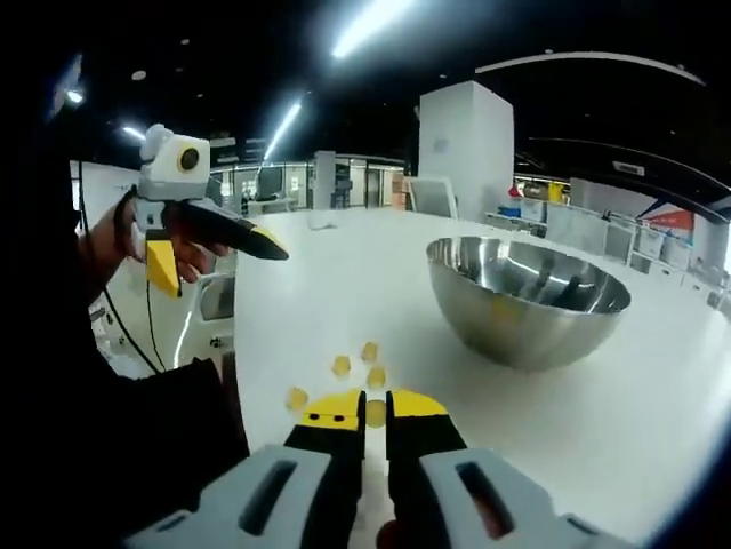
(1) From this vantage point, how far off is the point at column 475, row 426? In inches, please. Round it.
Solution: Roughly 5 in from the viewpoint.
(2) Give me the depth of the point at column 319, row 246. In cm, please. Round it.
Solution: 59 cm.
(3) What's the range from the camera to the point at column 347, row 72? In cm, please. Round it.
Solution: I'd say 252 cm.
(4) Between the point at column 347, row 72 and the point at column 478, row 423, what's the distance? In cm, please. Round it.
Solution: The distance is about 387 cm.
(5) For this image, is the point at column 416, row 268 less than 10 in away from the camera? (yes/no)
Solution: No
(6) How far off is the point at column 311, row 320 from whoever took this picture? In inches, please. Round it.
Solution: 10 in or so.
